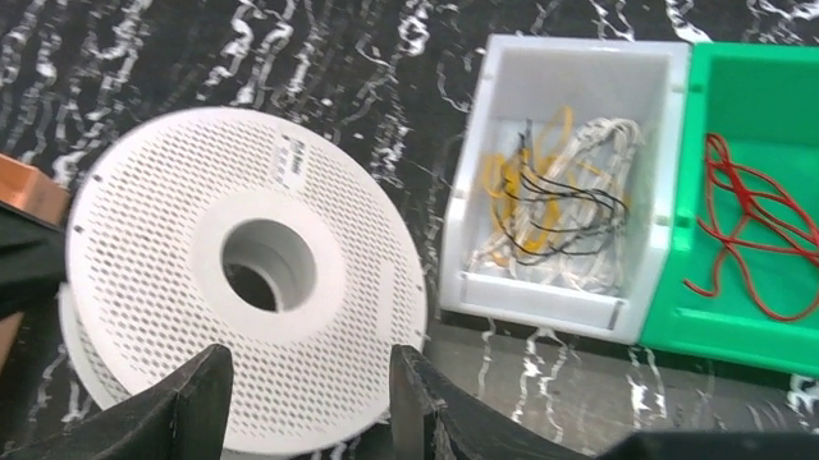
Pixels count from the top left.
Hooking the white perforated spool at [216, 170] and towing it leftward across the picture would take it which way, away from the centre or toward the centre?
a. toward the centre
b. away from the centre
b. away from the centre
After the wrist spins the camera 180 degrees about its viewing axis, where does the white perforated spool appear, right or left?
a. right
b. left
a. right
